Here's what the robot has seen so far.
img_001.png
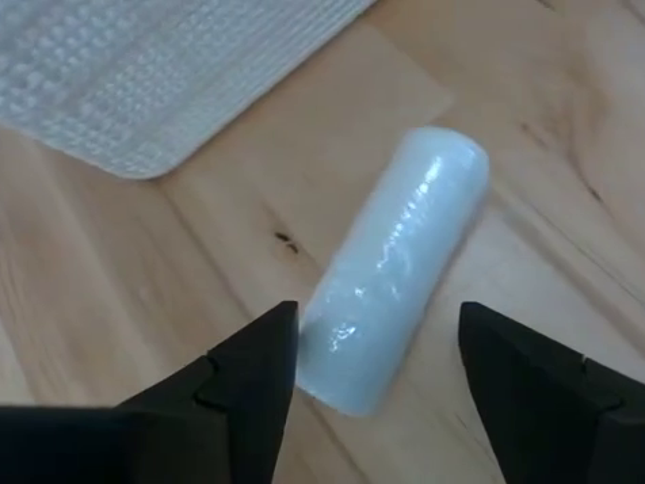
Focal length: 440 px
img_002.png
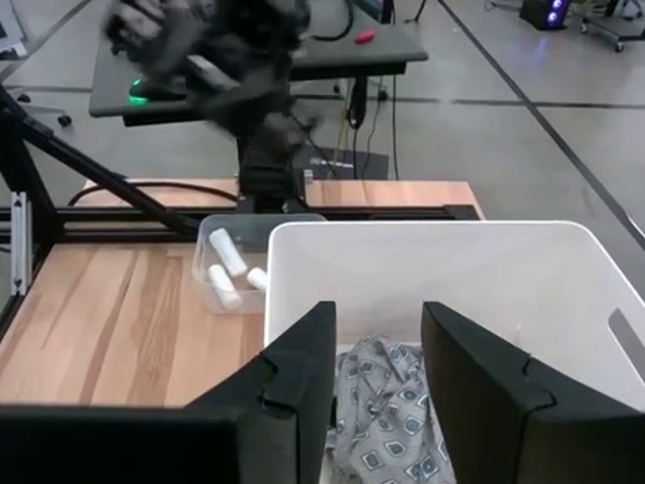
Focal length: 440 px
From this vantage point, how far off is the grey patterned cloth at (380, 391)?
479mm
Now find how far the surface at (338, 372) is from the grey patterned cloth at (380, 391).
71mm
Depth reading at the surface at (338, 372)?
535mm
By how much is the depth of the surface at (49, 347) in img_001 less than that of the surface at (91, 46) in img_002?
3141mm
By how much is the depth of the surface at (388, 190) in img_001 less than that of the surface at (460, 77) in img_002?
3215mm
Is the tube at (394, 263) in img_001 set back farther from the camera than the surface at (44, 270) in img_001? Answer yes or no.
no
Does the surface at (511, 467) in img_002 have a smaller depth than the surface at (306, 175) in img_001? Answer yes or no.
yes
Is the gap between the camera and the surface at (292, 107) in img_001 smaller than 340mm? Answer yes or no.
yes
